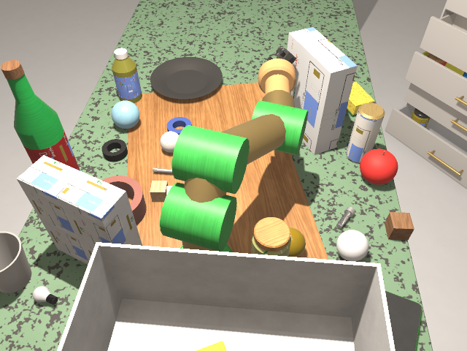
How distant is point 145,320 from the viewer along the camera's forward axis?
2.252ft

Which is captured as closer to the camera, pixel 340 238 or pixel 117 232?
pixel 117 232

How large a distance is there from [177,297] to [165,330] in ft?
0.175

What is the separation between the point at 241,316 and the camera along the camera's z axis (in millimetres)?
690

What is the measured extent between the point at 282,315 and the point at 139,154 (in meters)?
0.484

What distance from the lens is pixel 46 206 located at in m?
0.653

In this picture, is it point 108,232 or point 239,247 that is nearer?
point 108,232

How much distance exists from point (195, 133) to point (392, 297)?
1.438ft

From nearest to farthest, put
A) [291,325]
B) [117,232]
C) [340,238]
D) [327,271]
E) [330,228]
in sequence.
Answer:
[327,271] → [117,232] → [291,325] → [340,238] → [330,228]

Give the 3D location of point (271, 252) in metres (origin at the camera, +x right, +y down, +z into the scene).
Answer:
(0.058, 0.120, 0.644)

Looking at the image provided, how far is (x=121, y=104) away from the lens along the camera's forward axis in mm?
964

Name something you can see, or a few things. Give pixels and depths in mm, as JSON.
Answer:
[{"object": "block", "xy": [399, 226], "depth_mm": 771}, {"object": "bottle", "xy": [126, 77], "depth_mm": 1013}]

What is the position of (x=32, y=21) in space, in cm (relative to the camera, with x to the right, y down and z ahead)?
(-130.4, -99.6, 268.4)

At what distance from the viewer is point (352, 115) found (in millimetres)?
1035

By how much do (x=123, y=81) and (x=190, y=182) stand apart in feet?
1.745

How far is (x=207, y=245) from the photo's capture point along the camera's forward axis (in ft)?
1.948

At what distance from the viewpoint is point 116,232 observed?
63.1 cm

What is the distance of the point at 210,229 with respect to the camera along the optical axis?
57.7 cm
